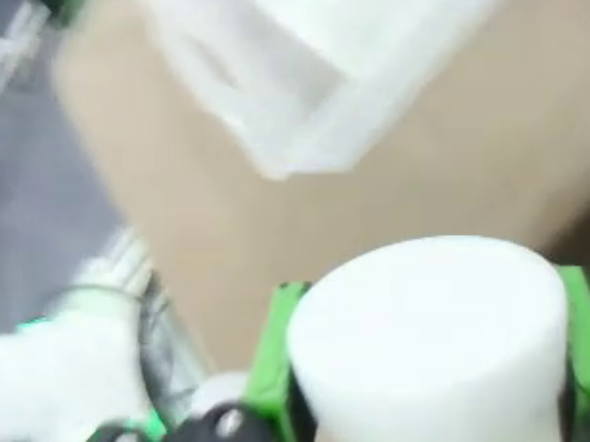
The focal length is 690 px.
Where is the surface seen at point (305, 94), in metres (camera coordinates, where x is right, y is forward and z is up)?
(0.006, 0.468, 0.085)

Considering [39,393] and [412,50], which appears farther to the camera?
[39,393]

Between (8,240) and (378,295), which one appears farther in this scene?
(8,240)

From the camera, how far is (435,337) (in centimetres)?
11.4

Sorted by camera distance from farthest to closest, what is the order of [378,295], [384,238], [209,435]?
[384,238] → [378,295] → [209,435]

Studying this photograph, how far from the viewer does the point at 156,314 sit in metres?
0.735

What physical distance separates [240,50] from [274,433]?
1.249ft

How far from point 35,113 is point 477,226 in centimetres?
213.1

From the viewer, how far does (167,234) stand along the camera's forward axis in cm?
53.8

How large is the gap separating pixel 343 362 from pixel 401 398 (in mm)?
13

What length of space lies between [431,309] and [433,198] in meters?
0.288

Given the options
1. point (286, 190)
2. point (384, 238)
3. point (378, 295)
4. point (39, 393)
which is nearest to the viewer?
point (378, 295)

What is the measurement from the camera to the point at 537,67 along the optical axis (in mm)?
366

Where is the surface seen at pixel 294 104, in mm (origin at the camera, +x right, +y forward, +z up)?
(-1, 455, 77)

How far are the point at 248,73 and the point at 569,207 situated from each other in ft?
0.724

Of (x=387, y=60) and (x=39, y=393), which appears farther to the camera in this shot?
(x=39, y=393)

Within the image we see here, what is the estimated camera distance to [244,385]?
127 millimetres

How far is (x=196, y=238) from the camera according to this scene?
1.700ft

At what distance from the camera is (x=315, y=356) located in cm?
11.8

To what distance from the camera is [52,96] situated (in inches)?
86.00

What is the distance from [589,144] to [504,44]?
0.078 meters

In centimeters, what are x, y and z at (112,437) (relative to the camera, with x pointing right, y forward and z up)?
(-3.1, 10.8, -3.5)

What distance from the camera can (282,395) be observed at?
0.383 ft
